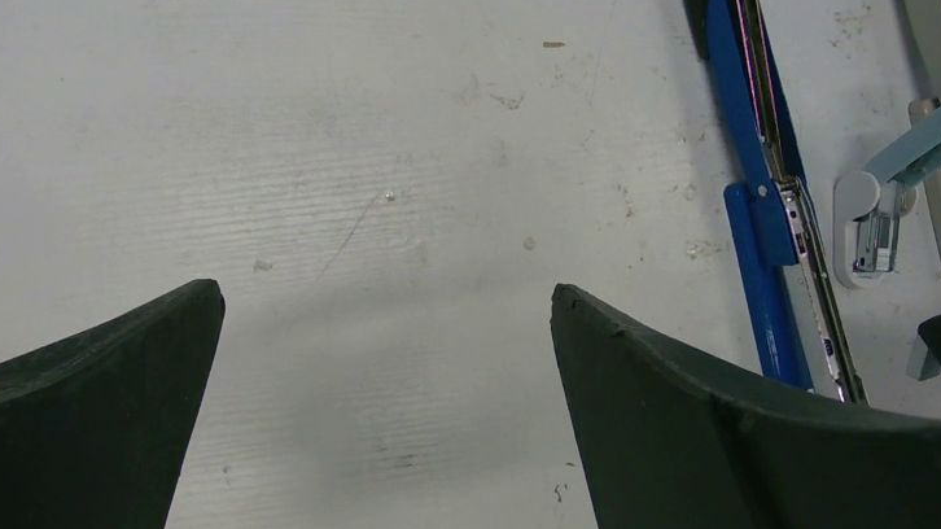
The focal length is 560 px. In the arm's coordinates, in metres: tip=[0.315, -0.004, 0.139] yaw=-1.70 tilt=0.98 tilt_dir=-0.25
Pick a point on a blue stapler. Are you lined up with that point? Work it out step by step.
Blue stapler: at (801, 342)
Where the gripper would land if lowered straight down: (349, 286)
Offset right in the image ≈ 0.240 m
Offset up in the image ≈ -0.028 m
Image right, in the arm's axes = (cos(yaw), sin(yaw)) = (cos(-1.70), sin(-1.70)) = (-0.129, -0.992)
Image up, in the arm's axes = (-sin(yaw), cos(yaw)) = (0.992, -0.129)
Move = offset right × image right + offset up × image up = 0.240 × (-0.129, -0.992) + (-0.028) × (0.992, -0.129) = (-0.059, -0.234) m
New position = tip + move = (0.315, -0.004) + (-0.059, -0.234) = (0.256, -0.238) m
Length of the move = √((-0.059)² + (-0.234)²) = 0.241 m
Lined up (within 0.02 m)? 0.241 ≥ 0.02, so no
